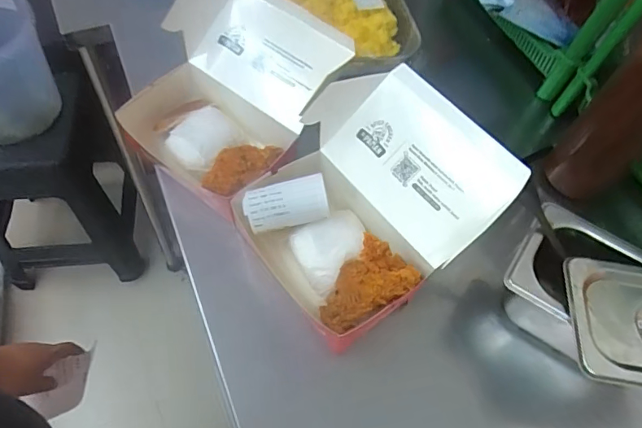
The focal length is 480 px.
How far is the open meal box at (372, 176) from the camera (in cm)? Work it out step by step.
Opposite edges: (274, 277), (460, 110)
Real span ≈ 25.2 cm
Apparent span = √((460 − 274)² + (277 − 110)²) = 250 px
Distance from the camera = focal length × real span ÷ apparent span = 480 × 25.2 ÷ 250 = 48.4 cm
